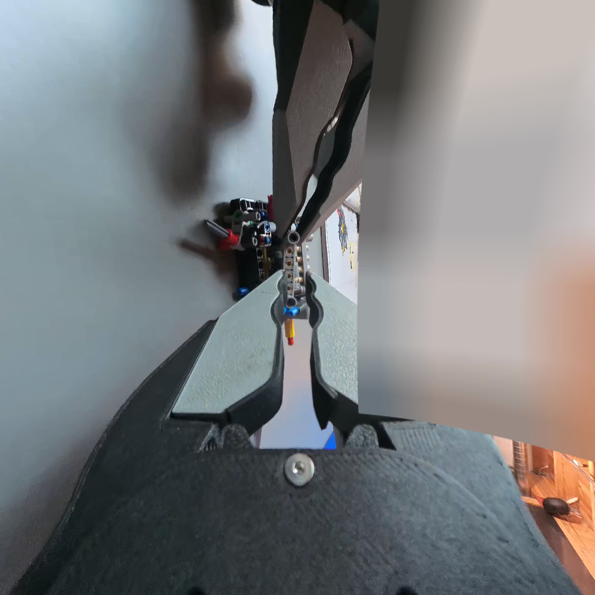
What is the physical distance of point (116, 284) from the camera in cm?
10.4

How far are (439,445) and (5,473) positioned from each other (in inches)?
4.88

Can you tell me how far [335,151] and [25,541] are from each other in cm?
20.5

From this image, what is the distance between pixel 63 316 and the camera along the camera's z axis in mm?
89

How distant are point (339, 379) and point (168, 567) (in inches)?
1.99

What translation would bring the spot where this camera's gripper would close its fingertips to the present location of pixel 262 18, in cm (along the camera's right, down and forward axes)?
(-2.8, -21.7, 5.4)

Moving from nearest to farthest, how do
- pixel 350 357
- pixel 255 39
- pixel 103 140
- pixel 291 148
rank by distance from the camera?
pixel 350 357, pixel 103 140, pixel 291 148, pixel 255 39

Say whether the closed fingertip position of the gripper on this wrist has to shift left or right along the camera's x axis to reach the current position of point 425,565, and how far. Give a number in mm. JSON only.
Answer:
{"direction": "right", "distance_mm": 20}

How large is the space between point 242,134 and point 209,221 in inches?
3.49

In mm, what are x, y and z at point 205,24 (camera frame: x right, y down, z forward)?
(-55, -164, 150)

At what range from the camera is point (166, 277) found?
125 mm

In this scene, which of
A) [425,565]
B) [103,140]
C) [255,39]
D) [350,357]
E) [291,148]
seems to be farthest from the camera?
[255,39]

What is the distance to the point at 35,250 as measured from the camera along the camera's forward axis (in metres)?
0.082

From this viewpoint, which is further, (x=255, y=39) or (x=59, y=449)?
(x=255, y=39)

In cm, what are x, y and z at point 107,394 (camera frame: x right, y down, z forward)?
(-7.7, 3.9, 10.1)

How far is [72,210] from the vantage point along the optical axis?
3.59 inches

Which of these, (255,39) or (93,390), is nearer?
(93,390)

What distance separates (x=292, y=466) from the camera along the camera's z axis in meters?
0.051

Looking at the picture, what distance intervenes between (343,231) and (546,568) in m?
0.391

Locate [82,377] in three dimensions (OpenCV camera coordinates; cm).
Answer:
(-8.0, 3.0, 9.3)

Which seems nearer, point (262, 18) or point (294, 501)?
point (294, 501)

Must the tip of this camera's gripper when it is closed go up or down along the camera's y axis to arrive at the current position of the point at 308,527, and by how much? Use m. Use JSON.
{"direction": "down", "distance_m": 0.053}

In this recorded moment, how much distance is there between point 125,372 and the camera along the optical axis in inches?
4.20

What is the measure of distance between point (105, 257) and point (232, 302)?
79mm

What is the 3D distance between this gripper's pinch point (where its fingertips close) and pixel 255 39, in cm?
19.7

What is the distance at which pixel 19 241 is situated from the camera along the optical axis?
0.079 m

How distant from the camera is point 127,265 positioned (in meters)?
0.109
